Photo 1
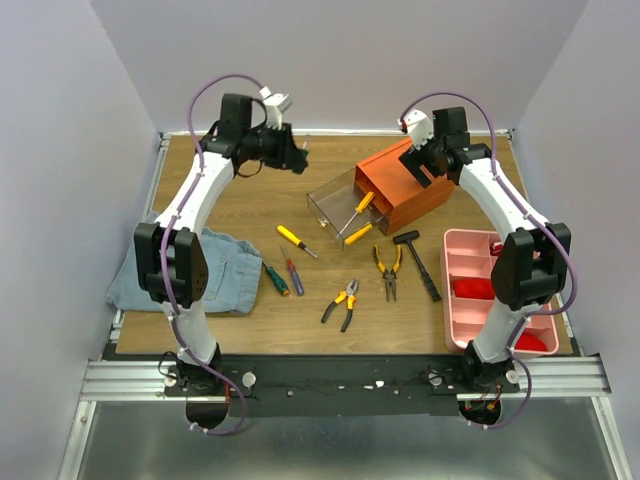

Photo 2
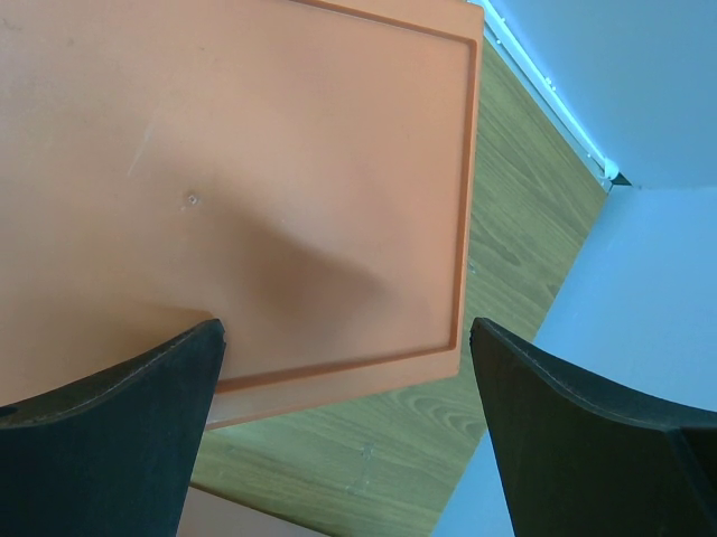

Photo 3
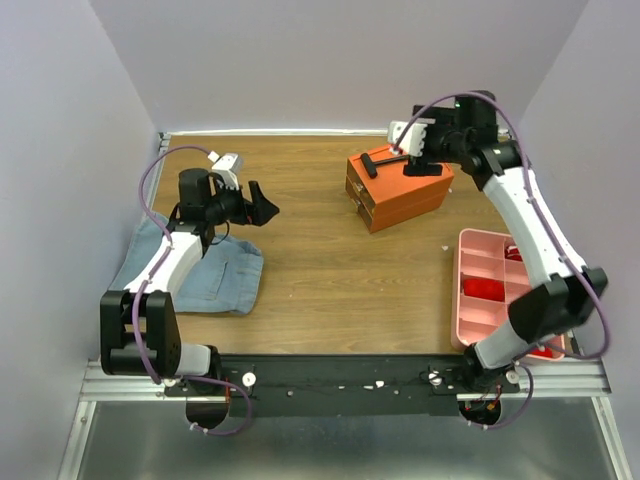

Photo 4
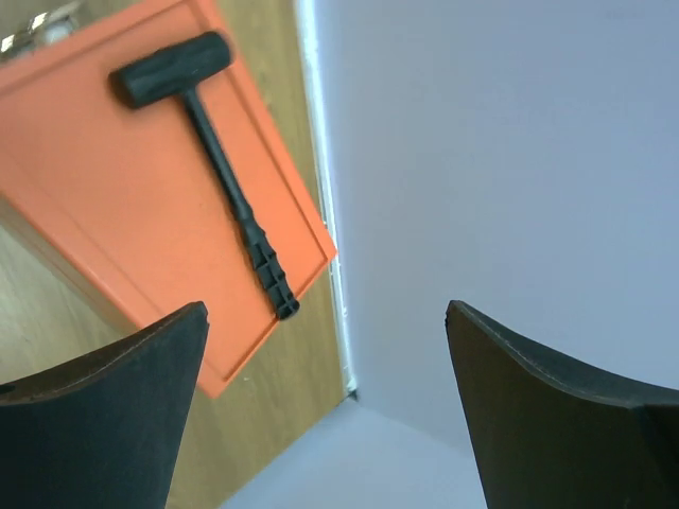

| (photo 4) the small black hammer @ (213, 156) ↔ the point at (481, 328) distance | 20.9 centimetres |
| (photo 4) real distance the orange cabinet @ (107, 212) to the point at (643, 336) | 44.7 centimetres |
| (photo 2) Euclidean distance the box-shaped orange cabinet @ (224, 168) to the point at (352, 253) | 5.7 centimetres |
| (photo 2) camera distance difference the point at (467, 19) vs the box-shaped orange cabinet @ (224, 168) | 3.2 centimetres |
